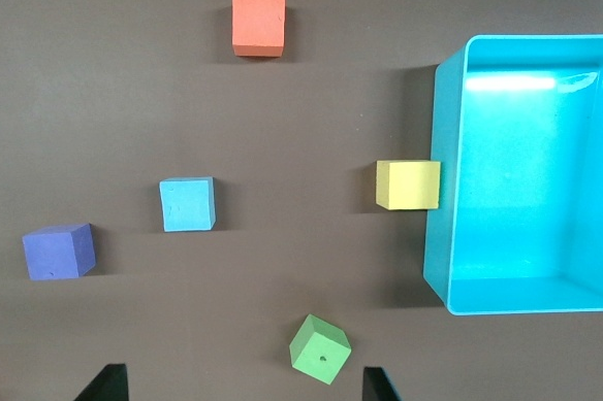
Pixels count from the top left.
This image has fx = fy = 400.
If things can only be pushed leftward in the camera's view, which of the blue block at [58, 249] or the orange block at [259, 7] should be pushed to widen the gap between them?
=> the blue block
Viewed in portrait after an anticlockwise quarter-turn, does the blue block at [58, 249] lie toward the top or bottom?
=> bottom
